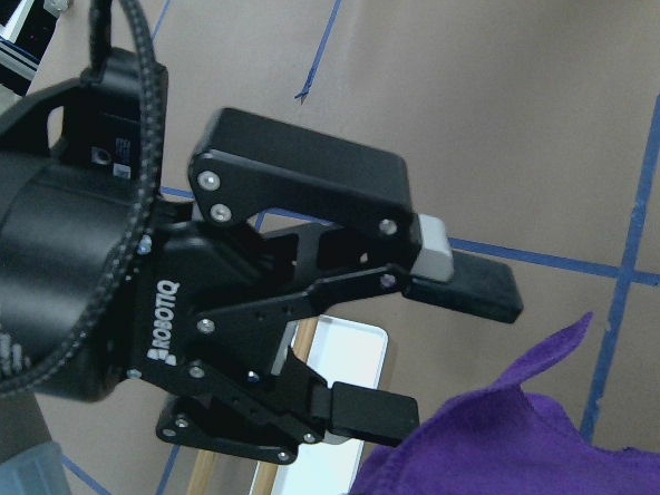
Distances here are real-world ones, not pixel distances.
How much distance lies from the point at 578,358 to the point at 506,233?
125 mm

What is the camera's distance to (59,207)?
0.509 feet

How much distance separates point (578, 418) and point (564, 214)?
17.2 cm

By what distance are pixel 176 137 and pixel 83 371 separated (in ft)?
2.26

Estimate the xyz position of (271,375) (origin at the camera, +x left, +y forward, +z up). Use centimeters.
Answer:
(2.2, 19.6, -4.9)

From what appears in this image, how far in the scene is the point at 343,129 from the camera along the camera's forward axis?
2.049ft

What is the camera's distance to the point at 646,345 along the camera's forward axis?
398 millimetres

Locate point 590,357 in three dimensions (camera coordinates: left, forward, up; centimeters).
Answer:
(-20.7, 41.4, -8.8)

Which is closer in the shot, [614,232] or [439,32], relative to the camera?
[614,232]

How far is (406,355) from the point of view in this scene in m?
0.49

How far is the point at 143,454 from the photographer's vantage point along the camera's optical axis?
63.0 centimetres

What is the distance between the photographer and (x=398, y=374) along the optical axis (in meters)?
0.49

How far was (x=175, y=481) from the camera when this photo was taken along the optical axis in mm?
590

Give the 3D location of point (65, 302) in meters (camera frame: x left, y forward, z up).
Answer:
(0.078, 0.151, -0.016)

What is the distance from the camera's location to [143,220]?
150 millimetres

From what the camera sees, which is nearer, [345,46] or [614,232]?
[614,232]

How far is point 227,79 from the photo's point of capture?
0.77m

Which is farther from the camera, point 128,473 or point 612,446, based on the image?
point 128,473

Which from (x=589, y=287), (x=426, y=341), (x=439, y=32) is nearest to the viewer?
(x=589, y=287)

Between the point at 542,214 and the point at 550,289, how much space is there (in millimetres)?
70

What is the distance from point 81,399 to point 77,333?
1.15 inches

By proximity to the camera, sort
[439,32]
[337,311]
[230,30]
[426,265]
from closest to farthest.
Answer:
[426,265] → [337,311] → [439,32] → [230,30]

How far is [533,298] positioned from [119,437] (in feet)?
1.75
